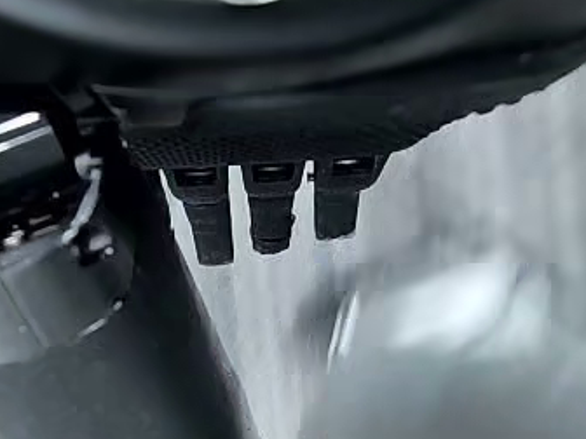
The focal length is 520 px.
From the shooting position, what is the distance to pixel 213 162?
0.233 feet

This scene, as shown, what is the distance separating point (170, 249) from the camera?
7.3 centimetres

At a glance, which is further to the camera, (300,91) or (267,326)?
(267,326)

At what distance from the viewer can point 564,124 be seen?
0.592m

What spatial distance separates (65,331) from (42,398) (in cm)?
1.0

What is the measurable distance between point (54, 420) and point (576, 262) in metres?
0.590

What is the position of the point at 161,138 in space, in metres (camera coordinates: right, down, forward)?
(-0.016, -0.010, 0.064)

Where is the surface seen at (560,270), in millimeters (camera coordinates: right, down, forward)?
(260, 55, 565)

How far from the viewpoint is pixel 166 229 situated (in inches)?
2.93

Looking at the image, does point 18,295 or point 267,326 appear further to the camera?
point 267,326

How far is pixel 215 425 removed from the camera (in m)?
0.076

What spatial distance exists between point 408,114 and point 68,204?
0.041m

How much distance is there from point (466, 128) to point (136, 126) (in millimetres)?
578

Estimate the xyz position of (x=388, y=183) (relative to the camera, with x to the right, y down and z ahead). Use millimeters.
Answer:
(99, -35, 603)

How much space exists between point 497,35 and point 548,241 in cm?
56.4

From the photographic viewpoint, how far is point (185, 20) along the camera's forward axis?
51mm

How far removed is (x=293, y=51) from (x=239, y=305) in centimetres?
56.3

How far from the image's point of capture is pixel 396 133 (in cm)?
7.0

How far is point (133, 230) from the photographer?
2.53 inches

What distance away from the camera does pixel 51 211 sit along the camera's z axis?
0.060 meters
